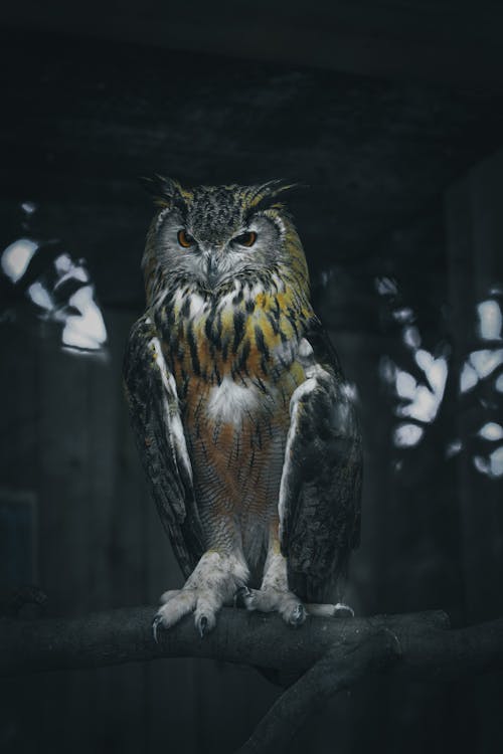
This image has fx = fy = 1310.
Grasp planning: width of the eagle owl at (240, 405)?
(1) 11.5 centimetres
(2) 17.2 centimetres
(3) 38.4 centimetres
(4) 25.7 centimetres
4
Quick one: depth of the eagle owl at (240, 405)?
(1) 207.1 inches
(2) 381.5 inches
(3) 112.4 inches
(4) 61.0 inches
4
